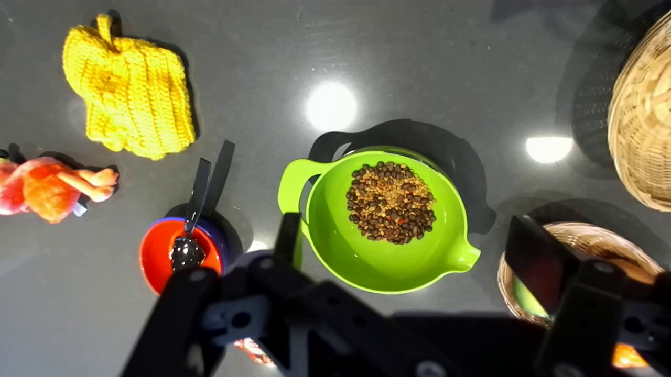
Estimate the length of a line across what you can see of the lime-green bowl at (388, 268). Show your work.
Physical size: about 18.2 cm
Edge pixels: (368, 150), (388, 293)
Size in the image = sqrt((388 - 368)^2 + (293 - 150)^2) = 144 px
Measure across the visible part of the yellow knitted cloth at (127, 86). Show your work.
Physical size: about 13.7 cm
Edge pixels: (86, 102), (183, 67)
Size in the image = sqrt((183 - 86)^2 + (102 - 67)^2) = 103 px
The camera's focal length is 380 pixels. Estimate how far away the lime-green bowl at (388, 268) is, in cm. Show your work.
Depth = focal length * physical size / size in the image = 380 * 18.2 / 144 = 48.0 cm
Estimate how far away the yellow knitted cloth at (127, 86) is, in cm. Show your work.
Depth = focal length * physical size / size in the image = 380 * 13.7 / 103 = 50.5 cm
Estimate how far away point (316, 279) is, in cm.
60.3
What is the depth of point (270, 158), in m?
0.54
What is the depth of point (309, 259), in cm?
59.1
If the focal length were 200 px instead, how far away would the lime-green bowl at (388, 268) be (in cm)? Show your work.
Depth = focal length * physical size / size in the image = 200 * 18.2 / 144 = 25.3 cm
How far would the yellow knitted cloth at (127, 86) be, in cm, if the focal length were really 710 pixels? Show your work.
Depth = focal length * physical size / size in the image = 710 * 13.7 / 103 = 94.4 cm
